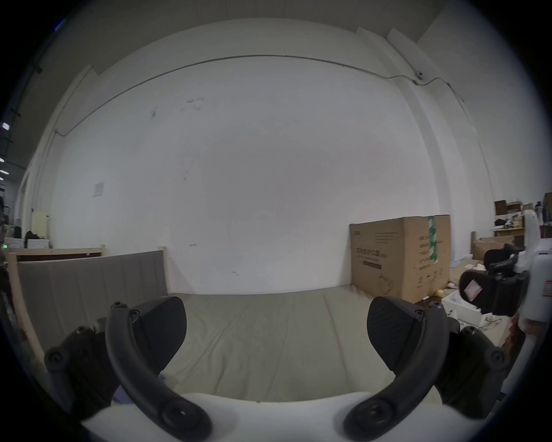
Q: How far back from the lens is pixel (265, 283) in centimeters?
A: ~118.4 cm.
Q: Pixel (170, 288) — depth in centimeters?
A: ~111.4 cm.
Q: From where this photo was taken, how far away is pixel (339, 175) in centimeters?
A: ~129.1 cm.
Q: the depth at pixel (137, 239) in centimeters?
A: ~112.3 cm.
